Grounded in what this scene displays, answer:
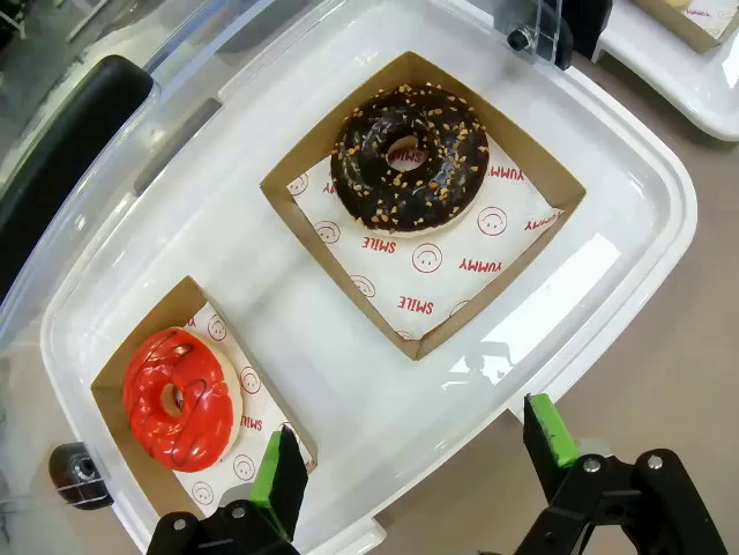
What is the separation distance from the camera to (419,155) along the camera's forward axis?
227 mm

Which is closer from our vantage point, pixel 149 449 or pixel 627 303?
pixel 627 303

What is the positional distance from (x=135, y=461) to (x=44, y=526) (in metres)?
0.245

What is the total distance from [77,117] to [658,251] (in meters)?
0.266

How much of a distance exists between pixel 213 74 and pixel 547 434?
30.5 cm

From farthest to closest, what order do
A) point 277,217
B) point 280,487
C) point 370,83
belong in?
point 277,217
point 370,83
point 280,487

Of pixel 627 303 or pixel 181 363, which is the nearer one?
pixel 627 303

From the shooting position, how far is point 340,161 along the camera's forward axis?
231mm

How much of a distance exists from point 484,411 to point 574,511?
150mm

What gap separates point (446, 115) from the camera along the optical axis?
0.210 meters

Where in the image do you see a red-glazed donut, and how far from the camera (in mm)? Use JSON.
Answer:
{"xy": [178, 399], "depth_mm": 244}

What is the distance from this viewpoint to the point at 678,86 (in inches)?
8.10

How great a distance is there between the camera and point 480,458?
0.225 m

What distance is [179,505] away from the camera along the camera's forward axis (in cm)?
24.5

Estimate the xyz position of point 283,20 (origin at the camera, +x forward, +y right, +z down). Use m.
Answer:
(0.265, -0.064, -0.196)

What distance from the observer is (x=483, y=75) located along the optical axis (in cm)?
23.5

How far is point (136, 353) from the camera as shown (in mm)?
248

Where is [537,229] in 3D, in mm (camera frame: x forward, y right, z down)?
(220, 94, -30)
